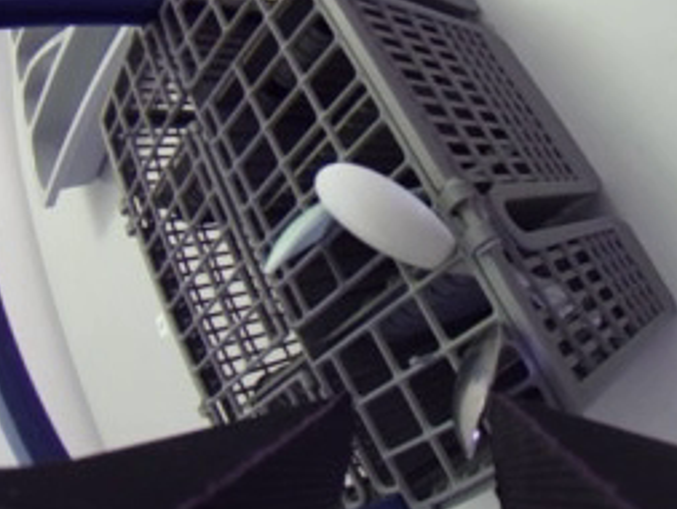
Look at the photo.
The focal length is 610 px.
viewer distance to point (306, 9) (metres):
0.18
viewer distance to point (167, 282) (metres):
0.25
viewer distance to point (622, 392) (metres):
0.24
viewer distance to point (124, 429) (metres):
0.61
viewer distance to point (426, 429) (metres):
0.16
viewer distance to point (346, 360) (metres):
0.17
